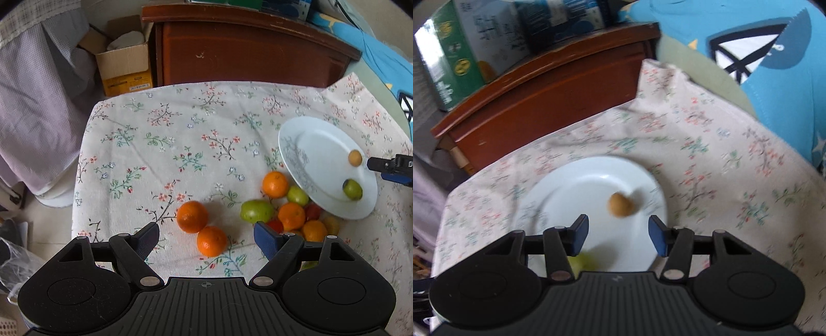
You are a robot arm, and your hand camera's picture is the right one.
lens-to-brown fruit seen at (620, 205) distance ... 21.0 cm
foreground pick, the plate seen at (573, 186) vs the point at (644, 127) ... the plate seen at (573, 186)
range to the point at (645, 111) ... 35.3 cm
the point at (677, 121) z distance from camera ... 30.5 cm
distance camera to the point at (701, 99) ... 21.8 cm
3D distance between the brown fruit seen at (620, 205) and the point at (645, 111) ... 21.7 cm
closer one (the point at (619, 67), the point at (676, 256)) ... the point at (676, 256)
